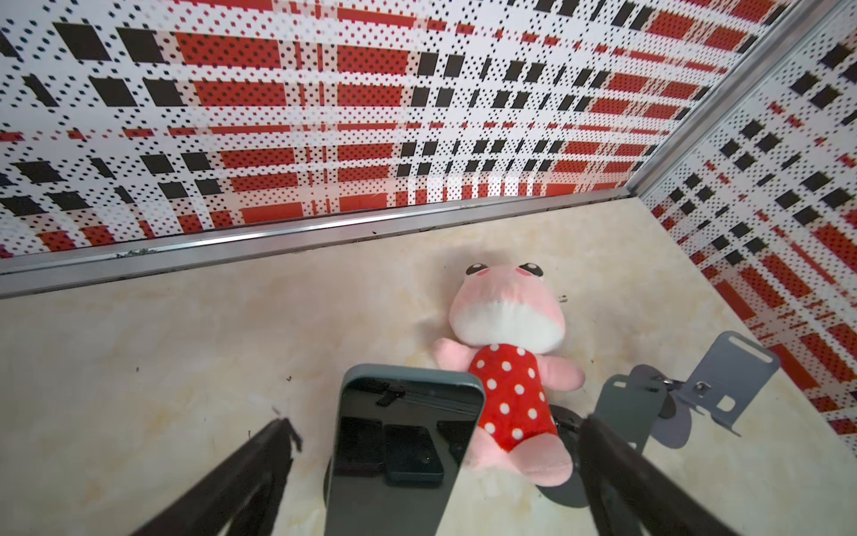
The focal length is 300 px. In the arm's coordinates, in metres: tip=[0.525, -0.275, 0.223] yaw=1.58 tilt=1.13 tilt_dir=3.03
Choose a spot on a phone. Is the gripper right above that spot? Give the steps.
Phone: at (409, 412)
Going straight down, the gripper lands at: (394, 468)
Error right in the image ≈ 0.001 m
Error up in the image ≈ 0.019 m
Image right, in the arm's axes = (cos(yaw), sin(yaw)) = (cos(1.58), sin(1.58)) = (-0.009, 1.000)
Image up, in the arm's axes = (-sin(yaw), cos(yaw)) = (-1.000, -0.009)
Move = error right * image right + error up * image up = 0.001 * (-0.009, 1.000) + 0.019 * (-1.000, -0.009) = (-0.019, 0.001) m
New position = tip + move = (0.525, -0.275) + (-0.019, 0.001) = (0.506, -0.274) m
Length of the move = sqrt((-0.019)^2 + 0.001^2) = 0.019 m
Lined up (within 0.02 m)? 0.019 < 0.02, so yes
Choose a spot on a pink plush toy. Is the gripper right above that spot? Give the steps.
Pink plush toy: at (507, 320)
Going straight down, the gripper lands at: (394, 468)
Error right in the image ≈ 0.101 m
Error up in the image ≈ 0.112 m
Image right, in the arm's axes = (cos(yaw), sin(yaw)) = (cos(1.58), sin(1.58)) = (-0.009, 1.000)
Image up, in the arm's axes = (-sin(yaw), cos(yaw)) = (-1.000, -0.009)
Move = error right * image right + error up * image up = 0.101 * (-0.009, 1.000) + 0.112 * (-1.000, -0.009) = (-0.113, 0.100) m
New position = tip + move = (0.525, -0.275) + (-0.113, 0.100) = (0.412, -0.175) m
Length of the move = sqrt((-0.113)^2 + 0.100^2) = 0.151 m
Lined up (within 0.02 m)? 0.151 >= 0.02, so no
